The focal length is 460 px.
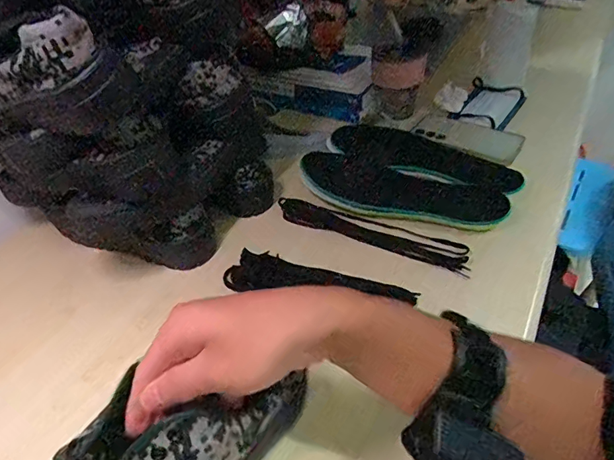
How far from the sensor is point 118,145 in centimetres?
44.7

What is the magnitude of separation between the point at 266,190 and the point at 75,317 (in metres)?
0.261

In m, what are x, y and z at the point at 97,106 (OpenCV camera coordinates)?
(-0.193, -0.114, 0.426)

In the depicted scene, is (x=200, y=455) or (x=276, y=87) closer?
(x=200, y=455)

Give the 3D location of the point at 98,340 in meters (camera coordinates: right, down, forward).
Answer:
(-0.199, 0.105, 0.441)

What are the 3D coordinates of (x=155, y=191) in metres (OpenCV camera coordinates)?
(-0.155, -0.039, 0.474)

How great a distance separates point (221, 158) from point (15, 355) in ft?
0.922

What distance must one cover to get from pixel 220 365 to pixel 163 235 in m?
0.264

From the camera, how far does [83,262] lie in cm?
52.7

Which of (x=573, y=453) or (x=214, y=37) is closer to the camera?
(x=573, y=453)

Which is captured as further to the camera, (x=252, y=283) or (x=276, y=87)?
(x=276, y=87)

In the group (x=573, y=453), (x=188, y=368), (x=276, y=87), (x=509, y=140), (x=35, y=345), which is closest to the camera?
(x=188, y=368)

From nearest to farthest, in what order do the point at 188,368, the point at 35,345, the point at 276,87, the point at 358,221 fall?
the point at 188,368 → the point at 35,345 → the point at 358,221 → the point at 276,87

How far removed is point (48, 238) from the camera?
0.555m

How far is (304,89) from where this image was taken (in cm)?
77.6

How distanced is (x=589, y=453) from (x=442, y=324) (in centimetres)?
12.5

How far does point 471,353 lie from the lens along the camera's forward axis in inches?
11.74

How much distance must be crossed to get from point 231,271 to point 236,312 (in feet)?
0.772

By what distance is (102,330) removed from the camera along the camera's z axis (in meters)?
0.449

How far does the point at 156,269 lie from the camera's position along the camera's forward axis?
1.703 ft

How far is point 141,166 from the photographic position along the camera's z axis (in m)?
0.461

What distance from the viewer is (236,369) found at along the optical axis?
259 mm

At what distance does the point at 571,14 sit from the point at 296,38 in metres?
0.424
